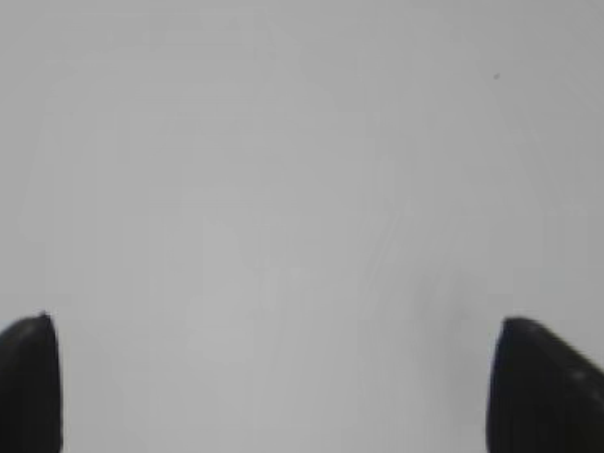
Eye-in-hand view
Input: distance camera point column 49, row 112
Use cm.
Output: Roughly 39.0 cm from the viewpoint.
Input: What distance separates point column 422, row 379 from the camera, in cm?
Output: About 34.0 cm from the camera.
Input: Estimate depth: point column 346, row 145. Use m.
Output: I'd say 0.380 m.
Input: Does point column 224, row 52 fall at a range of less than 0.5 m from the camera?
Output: Yep
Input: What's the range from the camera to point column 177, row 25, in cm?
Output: It's 40.7 cm away.
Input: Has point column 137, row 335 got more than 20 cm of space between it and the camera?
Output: Yep
